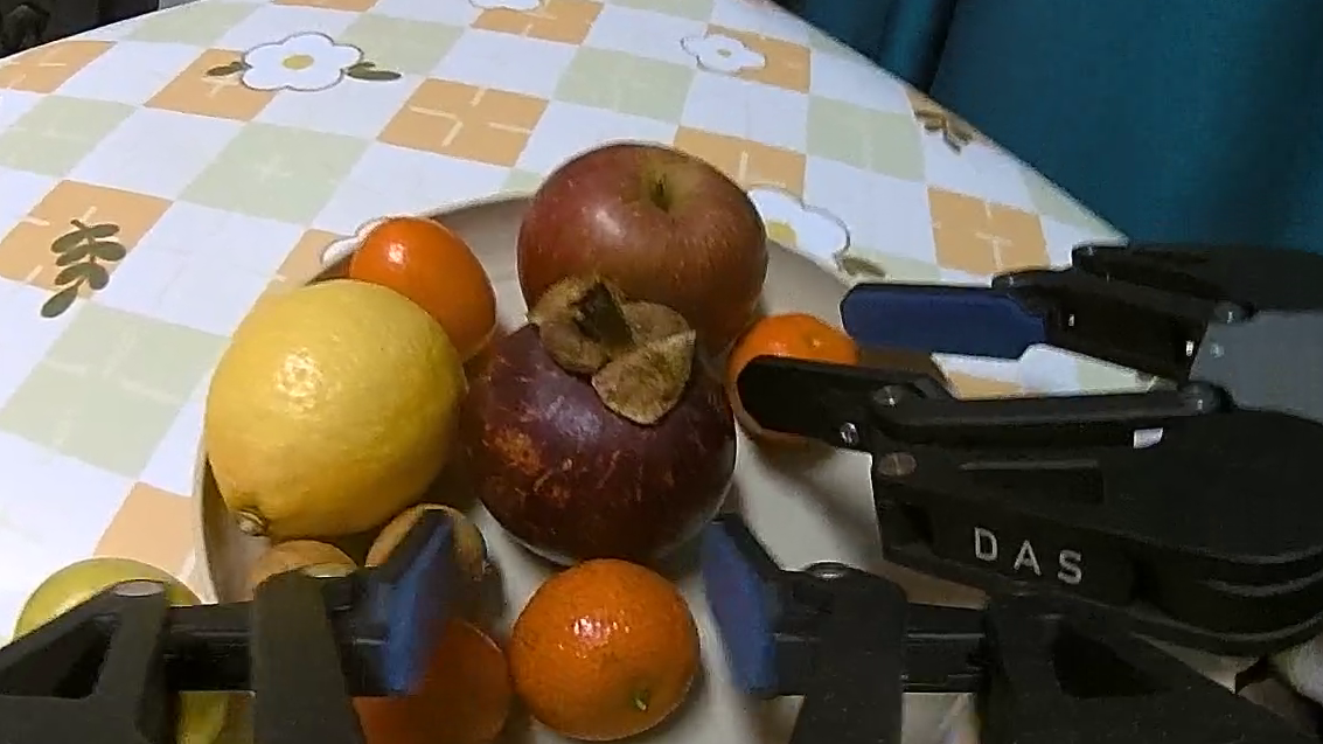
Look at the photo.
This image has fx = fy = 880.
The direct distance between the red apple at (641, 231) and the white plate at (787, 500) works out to 3.2 in.
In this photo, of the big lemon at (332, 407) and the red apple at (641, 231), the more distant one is the red apple.
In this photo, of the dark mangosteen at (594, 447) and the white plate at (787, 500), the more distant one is the white plate.
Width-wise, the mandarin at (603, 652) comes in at 1.5 in.
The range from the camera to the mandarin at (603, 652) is 6.0 in.
